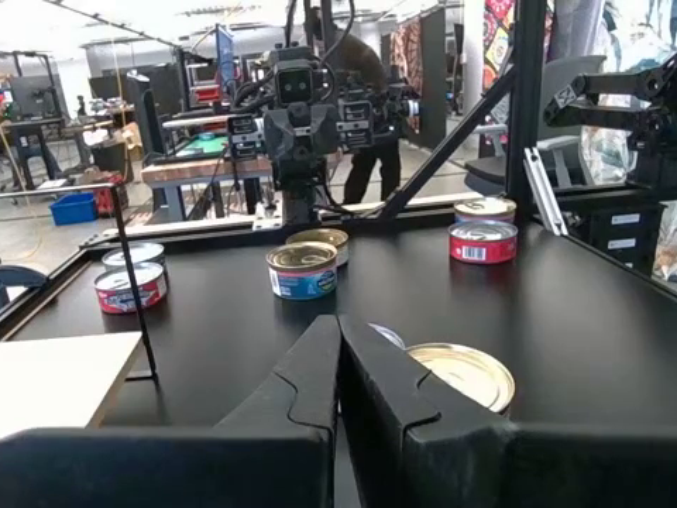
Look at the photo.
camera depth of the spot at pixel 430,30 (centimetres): 419.1
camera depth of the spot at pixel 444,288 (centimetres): 54.2
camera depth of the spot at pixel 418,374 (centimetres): 7.5
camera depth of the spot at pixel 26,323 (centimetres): 52.9
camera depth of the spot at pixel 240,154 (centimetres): 57.5
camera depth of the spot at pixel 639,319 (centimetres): 45.4
